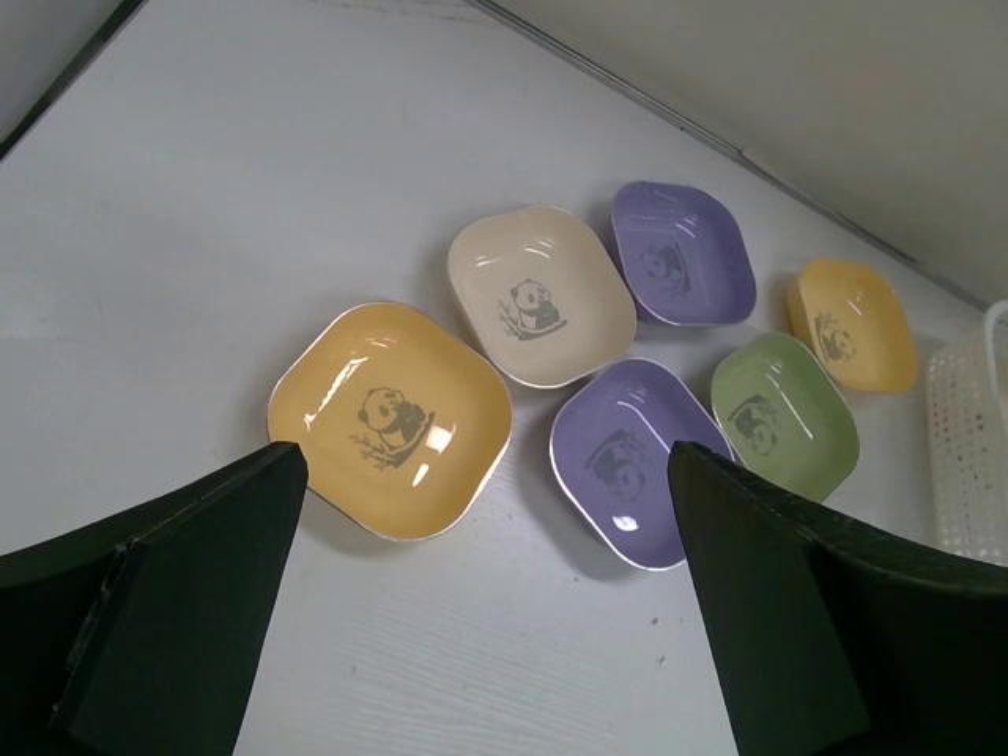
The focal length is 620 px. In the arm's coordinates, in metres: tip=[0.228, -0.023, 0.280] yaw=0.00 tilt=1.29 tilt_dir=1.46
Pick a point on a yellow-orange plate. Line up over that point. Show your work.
Yellow-orange plate: pixel (397, 413)
Going straight down, the gripper lands at: (346, 562)
Error right in the image ~ 0.024 m
Error up in the image ~ 0.099 m
Image right, in the arm's axes = (cos(yaw), sin(yaw)) = (cos(0.00), sin(0.00)) = (1.000, 0.000)
Image up, in the arm's axes = (-sin(yaw), cos(yaw)) = (0.000, 1.000)
Move = error right * image right + error up * image up = 0.024 * (1.000, 0.000) + 0.099 * (0.000, 1.000) = (0.024, 0.099) m
Goal = tip + move = (0.228, -0.023) + (0.024, 0.099) = (0.252, 0.076) m
Distance to move = sqrt(0.024**2 + 0.099**2) = 0.102 m
Already lined up (within 0.02 m)? 0.102 >= 0.02, so no
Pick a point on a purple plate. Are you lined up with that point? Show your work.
Purple plate: pixel (618, 429)
Going straight down, the gripper lands at: (346, 562)
Error right in the image ~ 0.199 m
Error up in the image ~ 0.108 m
Image right, in the arm's axes = (cos(yaw), sin(yaw)) = (cos(0.00), sin(0.00)) = (1.000, 0.000)
Image up, in the arm's axes = (-sin(yaw), cos(yaw)) = (0.000, 1.000)
Move = error right * image right + error up * image up = 0.199 * (1.000, 0.000) + 0.108 * (0.000, 1.000) = (0.199, 0.108) m
Goal = tip + move = (0.228, -0.023) + (0.199, 0.108) = (0.427, 0.085) m
Distance to move = sqrt(0.199**2 + 0.108**2) = 0.226 m
Lined up (within 0.02 m)? 0.226 >= 0.02, so no
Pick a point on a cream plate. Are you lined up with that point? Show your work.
Cream plate: pixel (544, 298)
Going straight down, the gripper lands at: (346, 562)
Error right in the image ~ 0.137 m
Error up in the image ~ 0.212 m
Image right, in the arm's axes = (cos(yaw), sin(yaw)) = (cos(0.00), sin(0.00)) = (1.000, 0.000)
Image up, in the arm's axes = (-sin(yaw), cos(yaw)) = (0.000, 1.000)
Move = error right * image right + error up * image up = 0.137 * (1.000, 0.000) + 0.212 * (0.000, 1.000) = (0.137, 0.212) m
Goal = tip + move = (0.228, -0.023) + (0.137, 0.212) = (0.365, 0.189) m
Distance to move = sqrt(0.137**2 + 0.212**2) = 0.252 m
Lined up (within 0.02 m)? 0.252 >= 0.02, so no
